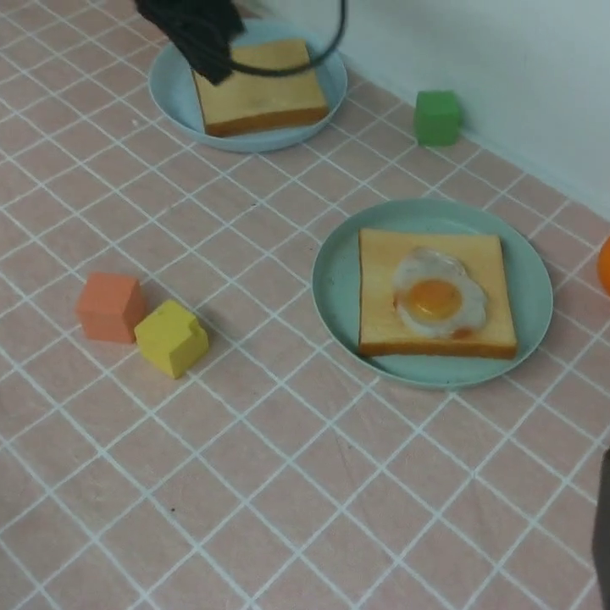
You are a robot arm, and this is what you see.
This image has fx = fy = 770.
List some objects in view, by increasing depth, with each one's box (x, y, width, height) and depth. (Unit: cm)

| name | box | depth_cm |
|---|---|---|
| yellow block | [135, 300, 74, 80] | 53.4 |
| orange block | [76, 272, 71, 71] | 54.5 |
| bread slice | [358, 228, 160, 131] | 56.5 |
| fried egg | [392, 248, 94, 91] | 57.0 |
| green plate | [312, 199, 241, 191] | 61.9 |
| green block | [413, 91, 49, 56] | 70.5 |
| bread slice | [192, 38, 138, 99] | 72.0 |

